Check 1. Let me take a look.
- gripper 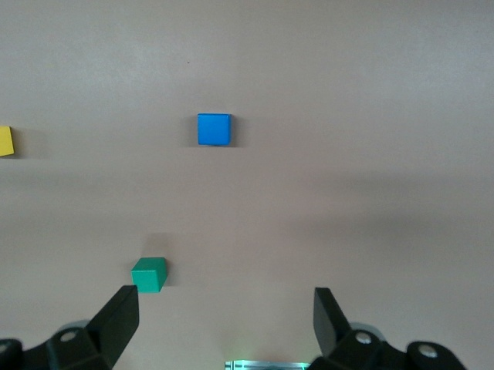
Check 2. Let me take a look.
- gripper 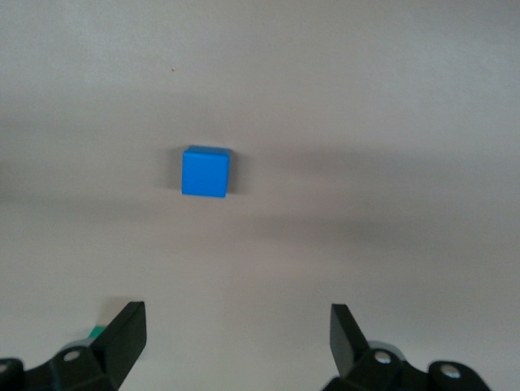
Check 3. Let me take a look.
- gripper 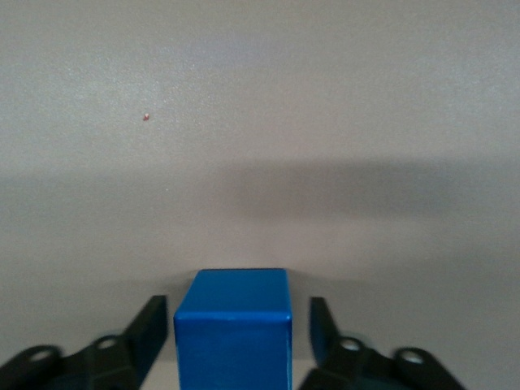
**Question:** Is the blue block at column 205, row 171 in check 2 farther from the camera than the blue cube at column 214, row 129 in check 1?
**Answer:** No

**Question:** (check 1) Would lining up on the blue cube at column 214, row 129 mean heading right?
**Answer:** No

